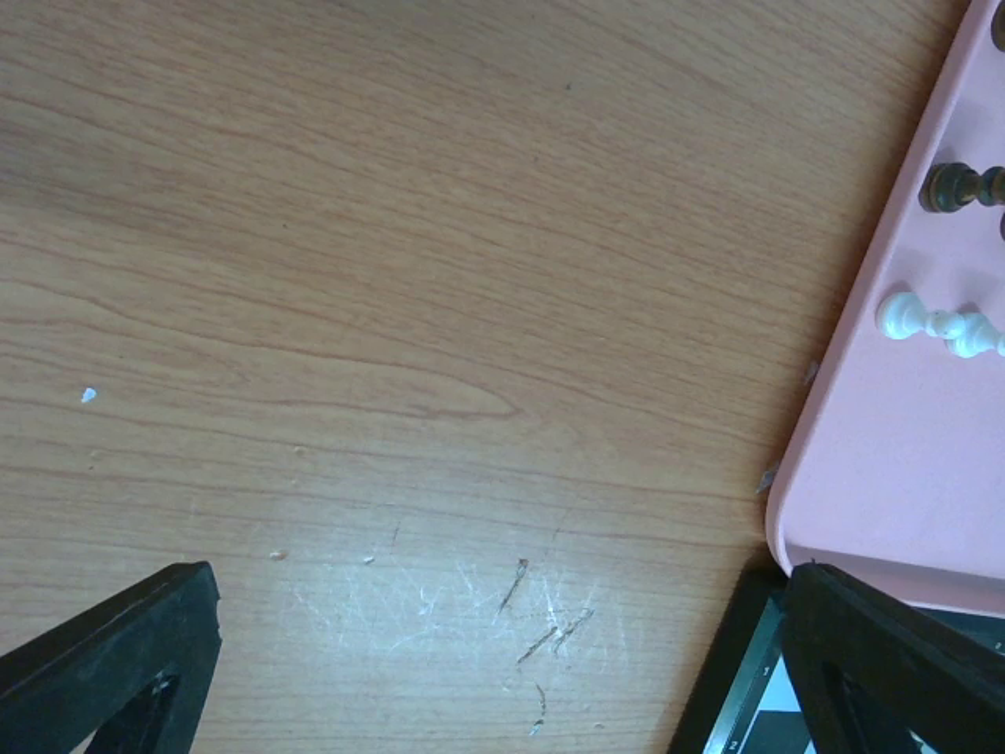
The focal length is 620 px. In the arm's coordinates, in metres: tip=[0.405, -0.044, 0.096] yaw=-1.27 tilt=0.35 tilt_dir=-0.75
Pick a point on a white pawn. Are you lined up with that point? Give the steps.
White pawn: at (902, 314)
Where the gripper would land: (410, 432)
Offset right in the image ~ 0.160 m
Offset up in the image ~ 0.027 m
Image right, in the arm's axes = (cos(yaw), sin(yaw)) = (cos(-1.27), sin(-1.27)) = (0.296, -0.955)
Image up, in the arm's axes = (-sin(yaw), cos(yaw)) = (0.955, 0.296)
Move = offset right * image right + offset up * image up = 0.160 * (0.296, -0.955) + 0.027 * (0.955, 0.296) = (0.073, -0.145) m
Target = tip + move = (0.405, -0.044) + (0.073, -0.145) = (0.478, -0.189) m
Length of the move = sqrt(0.073**2 + (-0.145)**2) = 0.162 m
Lined up (within 0.02 m)? 0.162 >= 0.02, so no
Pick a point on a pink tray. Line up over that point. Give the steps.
Pink tray: at (888, 494)
Where the gripper would land: (410, 432)
Offset right in the image ~ 0.176 m
Offset up in the image ~ -0.042 m
Image right, in the arm's axes = (cos(yaw), sin(yaw)) = (cos(-1.27), sin(-1.27)) = (0.296, -0.955)
Image up, in the arm's axes = (-sin(yaw), cos(yaw)) = (0.955, 0.296)
Move = offset right * image right + offset up * image up = 0.176 * (0.296, -0.955) + (-0.042) * (0.955, 0.296) = (0.012, -0.181) m
Target = tip + move = (0.405, -0.044) + (0.012, -0.181) = (0.417, -0.225) m
Length of the move = sqrt(0.012**2 + (-0.181)**2) = 0.181 m
Lined up to begin with (within 0.02 m)? 0.181 >= 0.02, so no
